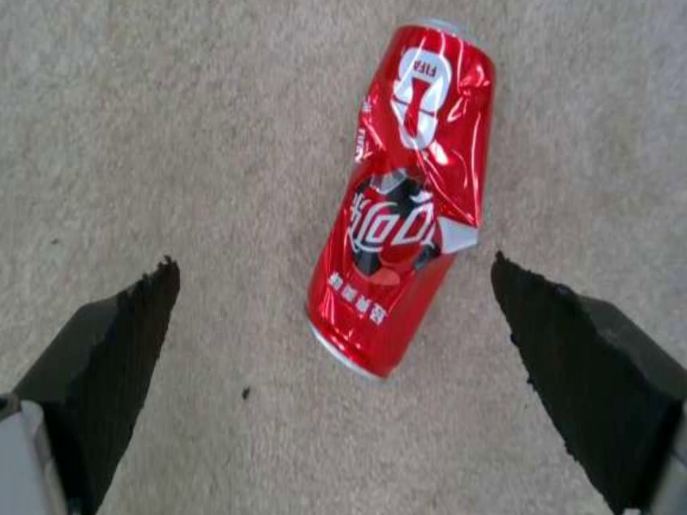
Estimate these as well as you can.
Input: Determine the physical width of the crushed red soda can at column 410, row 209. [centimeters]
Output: Maybe 6.4 cm.
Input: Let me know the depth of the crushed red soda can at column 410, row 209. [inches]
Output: Roughly 7.1 in.
